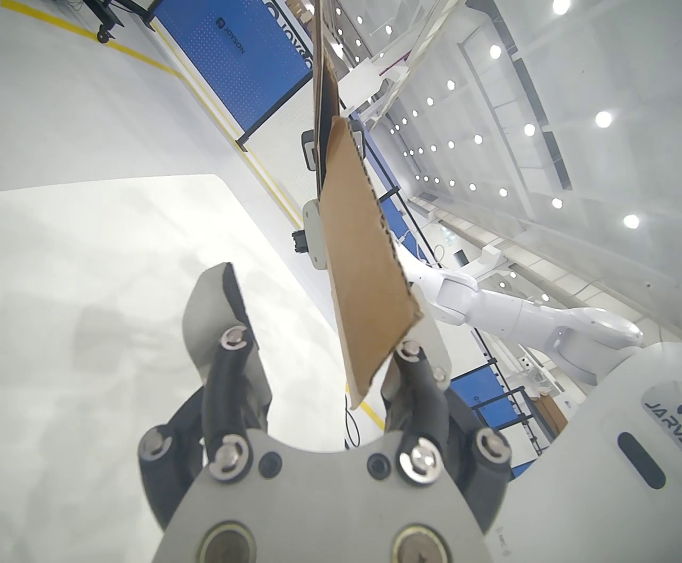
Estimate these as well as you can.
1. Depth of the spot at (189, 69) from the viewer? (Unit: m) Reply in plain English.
The camera is 2.53m from the spot at (189, 69).
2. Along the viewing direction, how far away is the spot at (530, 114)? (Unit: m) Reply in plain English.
3.75m or so.
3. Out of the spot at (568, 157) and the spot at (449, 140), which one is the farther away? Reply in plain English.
The spot at (449, 140) lies farther out.
